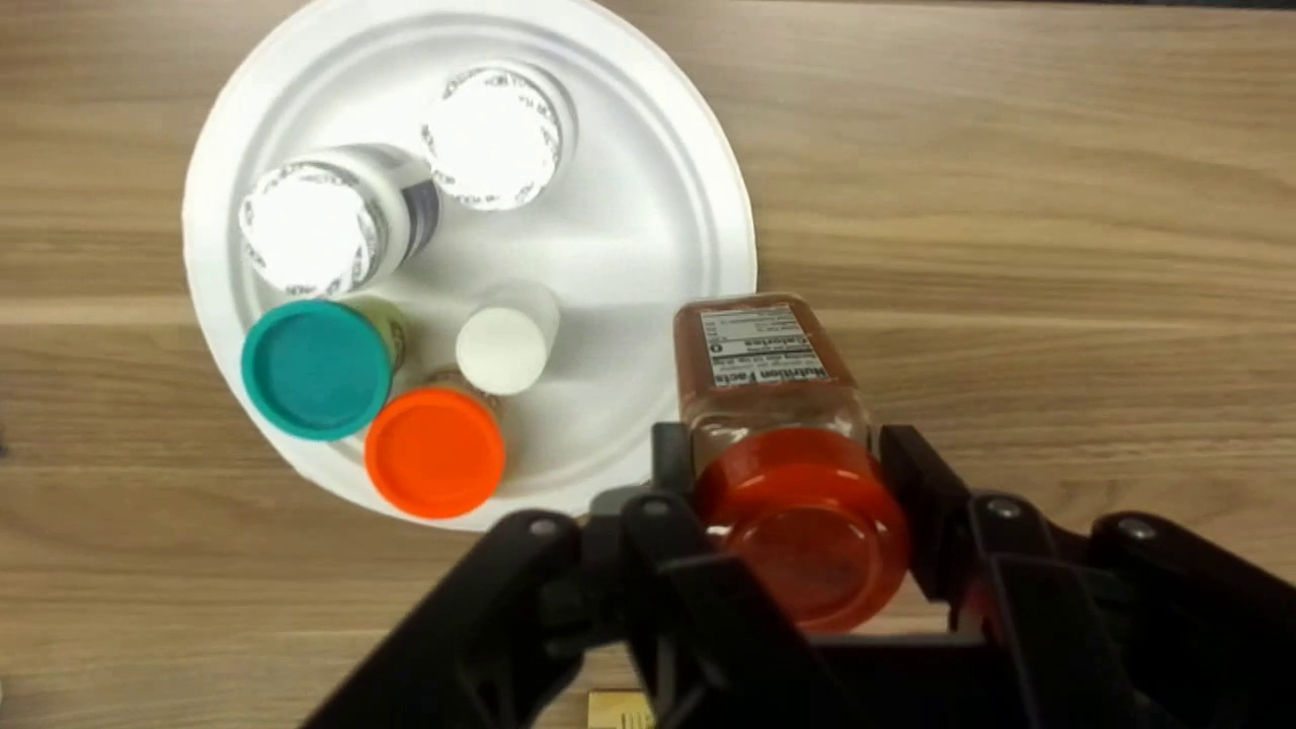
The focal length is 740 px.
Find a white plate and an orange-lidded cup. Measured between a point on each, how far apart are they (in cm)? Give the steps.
White plate: pixel (648, 212), depth ≈ 30.3 cm
Orange-lidded cup: pixel (434, 452), depth ≈ 27.6 cm
Difference in the image plane ≈ 12.4 cm
Depth difference = 30.3 − 27.6 = 2.7 cm
Straight-line distance = √(difference in the image plane² + depth difference²) = √(12.4² + 2.7²) = 12.7 cm
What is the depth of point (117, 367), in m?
0.31
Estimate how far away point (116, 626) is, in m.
0.35
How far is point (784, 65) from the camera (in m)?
0.29
